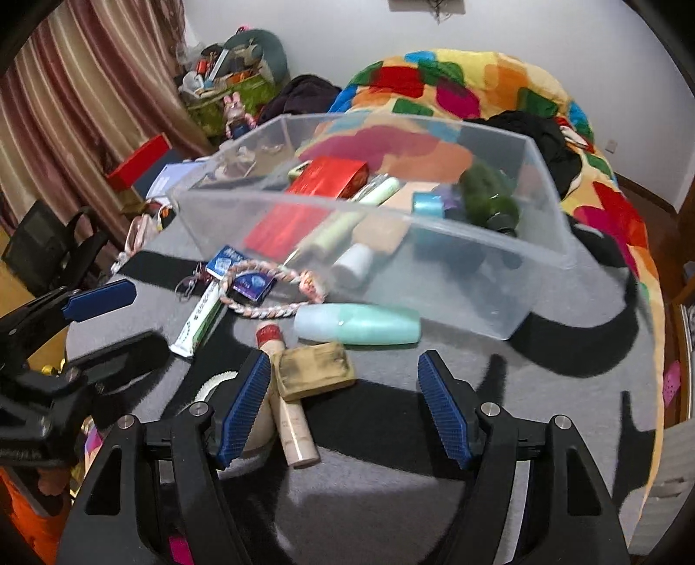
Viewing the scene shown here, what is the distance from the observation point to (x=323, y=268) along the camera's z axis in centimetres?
15.9

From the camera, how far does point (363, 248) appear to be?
0.130 m

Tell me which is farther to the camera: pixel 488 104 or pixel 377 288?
pixel 488 104

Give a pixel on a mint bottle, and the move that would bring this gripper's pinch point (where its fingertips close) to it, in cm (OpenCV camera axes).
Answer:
(355, 329), offset (0.7, -1.4, 1.6)

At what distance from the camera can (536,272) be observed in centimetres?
9.2

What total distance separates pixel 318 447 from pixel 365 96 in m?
0.783

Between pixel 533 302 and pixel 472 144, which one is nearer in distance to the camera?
pixel 533 302

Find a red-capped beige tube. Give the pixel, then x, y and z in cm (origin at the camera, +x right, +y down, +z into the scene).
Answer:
(295, 433), at (-2.1, 6.6, 10.9)

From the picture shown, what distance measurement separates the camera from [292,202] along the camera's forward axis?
12.4 cm

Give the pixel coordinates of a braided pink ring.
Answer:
[269,291]

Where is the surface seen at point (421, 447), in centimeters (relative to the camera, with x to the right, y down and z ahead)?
(3.9, 7.6, 10.9)

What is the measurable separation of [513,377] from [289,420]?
4.82 inches

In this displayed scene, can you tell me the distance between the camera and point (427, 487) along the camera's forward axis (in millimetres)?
95

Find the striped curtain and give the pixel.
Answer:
(65,109)

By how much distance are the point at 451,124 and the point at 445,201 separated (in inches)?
3.03

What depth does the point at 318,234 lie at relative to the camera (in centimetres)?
13.6

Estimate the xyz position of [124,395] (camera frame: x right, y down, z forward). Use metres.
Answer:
(-0.165, 0.081, 0.141)

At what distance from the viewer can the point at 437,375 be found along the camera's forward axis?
93 mm

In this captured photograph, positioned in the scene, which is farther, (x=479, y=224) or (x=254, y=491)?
(x=479, y=224)

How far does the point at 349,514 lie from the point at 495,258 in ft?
0.432

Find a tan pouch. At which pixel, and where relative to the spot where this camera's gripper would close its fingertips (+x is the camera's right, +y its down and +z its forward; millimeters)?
(312, 370), offset (-15, 3, -4)

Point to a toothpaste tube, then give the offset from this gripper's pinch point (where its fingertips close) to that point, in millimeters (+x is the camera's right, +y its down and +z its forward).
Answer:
[200,322], offset (-98, -14, 35)

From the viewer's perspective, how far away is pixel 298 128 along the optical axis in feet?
0.829
